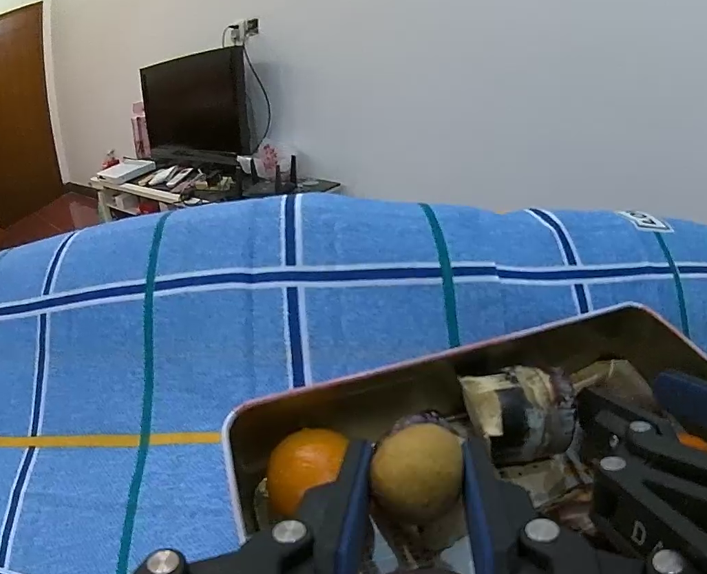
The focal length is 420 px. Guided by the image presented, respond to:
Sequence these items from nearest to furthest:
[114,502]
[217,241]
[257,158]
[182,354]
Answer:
[114,502], [182,354], [217,241], [257,158]

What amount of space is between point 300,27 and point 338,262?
146.4 cm

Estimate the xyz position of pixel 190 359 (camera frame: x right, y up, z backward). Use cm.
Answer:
(-8.2, -3.3, -19.7)

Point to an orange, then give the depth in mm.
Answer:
(305, 468), 128 mm

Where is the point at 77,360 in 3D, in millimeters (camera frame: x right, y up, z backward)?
(-155, -33, -195)

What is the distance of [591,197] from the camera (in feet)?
3.283

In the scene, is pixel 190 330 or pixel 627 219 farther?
pixel 627 219

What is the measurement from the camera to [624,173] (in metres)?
0.914

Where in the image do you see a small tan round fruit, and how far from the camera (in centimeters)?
(416, 480), 9.5 centimeters

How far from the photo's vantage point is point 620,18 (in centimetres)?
73.9

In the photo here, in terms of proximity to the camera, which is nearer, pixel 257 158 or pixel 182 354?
pixel 182 354

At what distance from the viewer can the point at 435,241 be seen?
0.220 metres

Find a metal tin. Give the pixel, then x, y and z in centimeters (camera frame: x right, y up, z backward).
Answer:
(360, 382), at (0.2, -3.3, -14.5)

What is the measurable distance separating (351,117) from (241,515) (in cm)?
142.0

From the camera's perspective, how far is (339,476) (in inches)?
3.81

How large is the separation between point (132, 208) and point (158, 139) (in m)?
0.362

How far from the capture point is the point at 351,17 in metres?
1.195

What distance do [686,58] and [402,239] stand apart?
1.043 meters

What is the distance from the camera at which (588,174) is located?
983 millimetres

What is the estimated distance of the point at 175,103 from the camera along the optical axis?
5.489 feet
